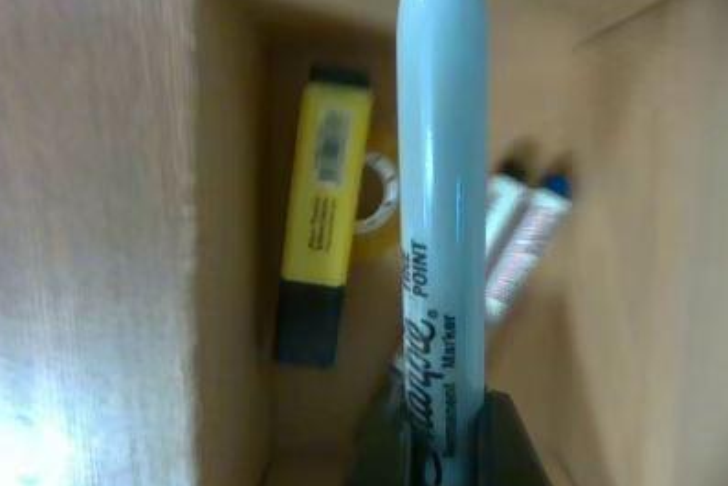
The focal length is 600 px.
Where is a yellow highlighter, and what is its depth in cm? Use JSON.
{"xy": [338, 98], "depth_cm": 22.0}
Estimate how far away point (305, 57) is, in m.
0.246
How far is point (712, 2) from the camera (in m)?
0.171
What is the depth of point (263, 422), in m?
0.246
